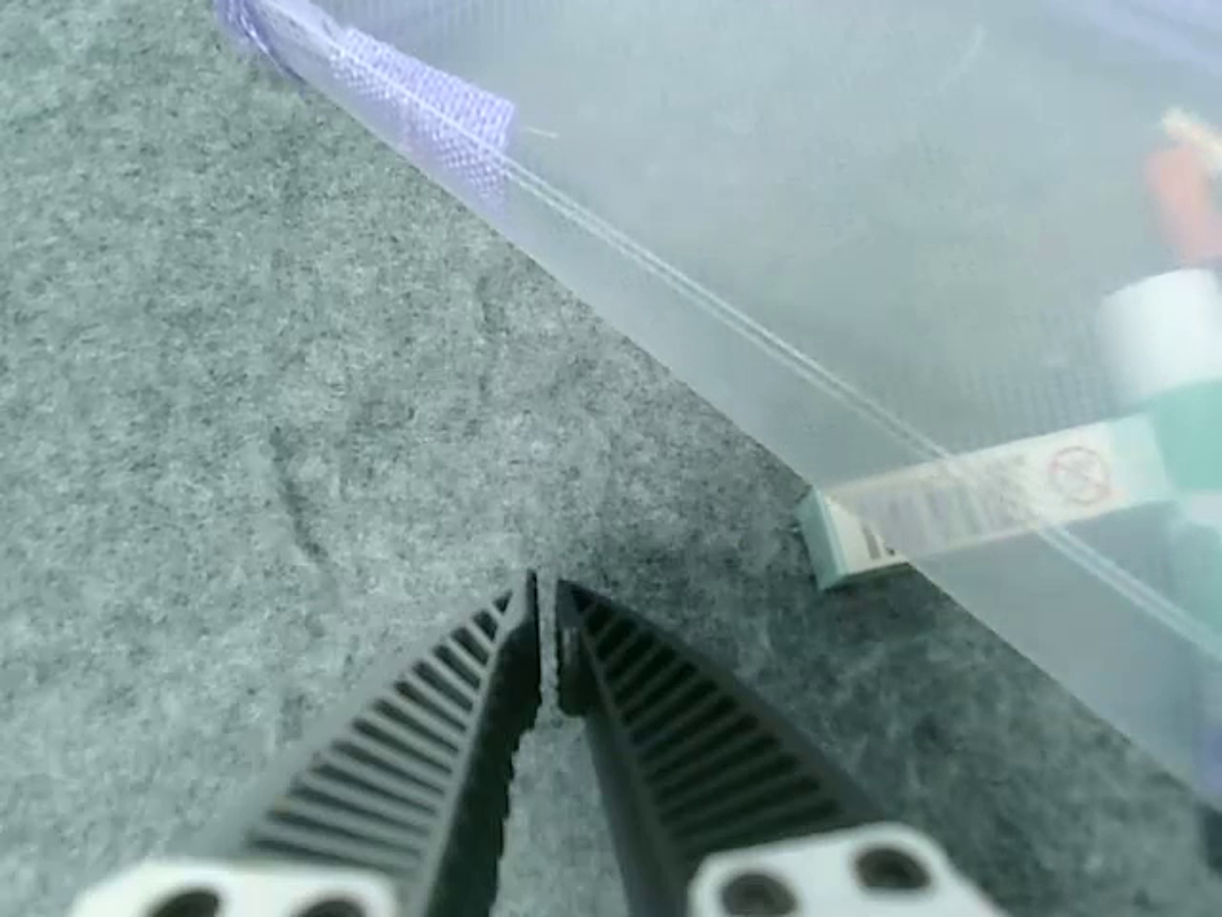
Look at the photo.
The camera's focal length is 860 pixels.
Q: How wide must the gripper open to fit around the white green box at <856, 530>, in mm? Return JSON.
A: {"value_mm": 15}
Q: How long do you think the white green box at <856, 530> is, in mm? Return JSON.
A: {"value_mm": 60}
